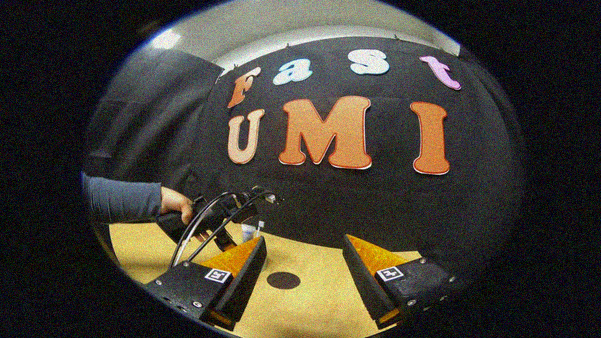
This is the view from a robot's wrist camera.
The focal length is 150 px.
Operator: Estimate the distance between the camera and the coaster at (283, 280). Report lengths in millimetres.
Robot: 317 mm
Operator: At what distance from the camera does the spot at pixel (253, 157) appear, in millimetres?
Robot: 687 mm
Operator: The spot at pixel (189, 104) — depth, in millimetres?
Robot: 732 mm
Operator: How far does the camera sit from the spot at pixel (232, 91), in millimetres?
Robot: 811 mm
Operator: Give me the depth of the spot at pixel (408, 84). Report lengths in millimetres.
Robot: 363 mm
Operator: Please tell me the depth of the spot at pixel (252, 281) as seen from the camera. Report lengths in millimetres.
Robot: 81 mm
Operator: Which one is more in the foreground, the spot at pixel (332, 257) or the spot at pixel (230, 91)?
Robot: the spot at pixel (332, 257)
